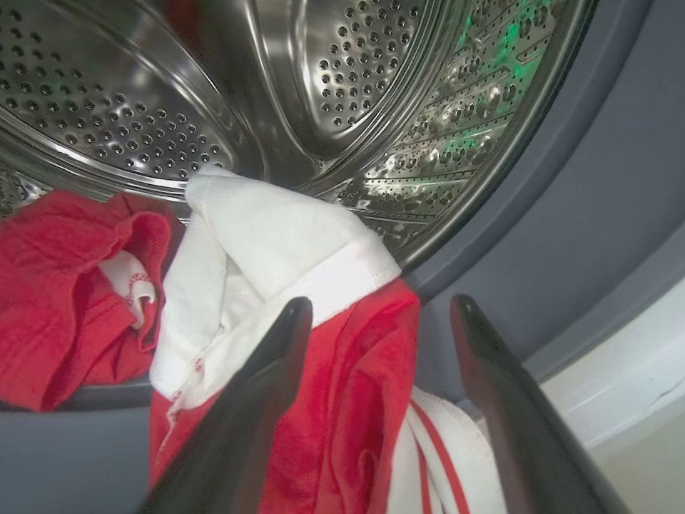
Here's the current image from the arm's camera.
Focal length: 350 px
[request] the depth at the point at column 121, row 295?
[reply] 19.8 centimeters.
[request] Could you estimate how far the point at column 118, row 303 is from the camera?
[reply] 19.1 centimeters.
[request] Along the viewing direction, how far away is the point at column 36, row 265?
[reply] 18.9 centimeters.
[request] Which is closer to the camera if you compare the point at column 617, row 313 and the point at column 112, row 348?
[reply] The point at column 617, row 313.
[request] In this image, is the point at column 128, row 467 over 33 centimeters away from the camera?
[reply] Nope.
